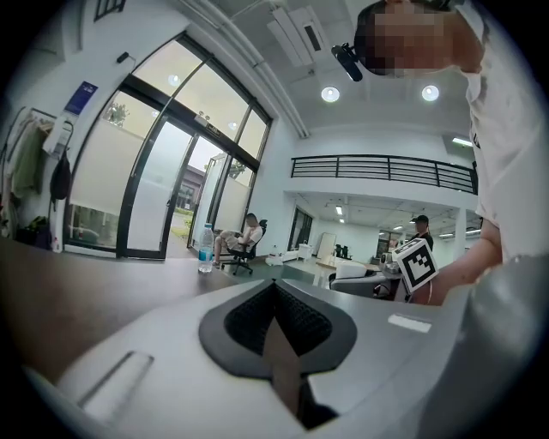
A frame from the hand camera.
depth of the point at [327, 131]
about 12.8 ft
What's farther from the viewpoint: the point at [215, 195] or the point at [365, 213]?
the point at [365, 213]
How far is the point at [179, 259] from me, looking through this camera?
about 7.0 ft
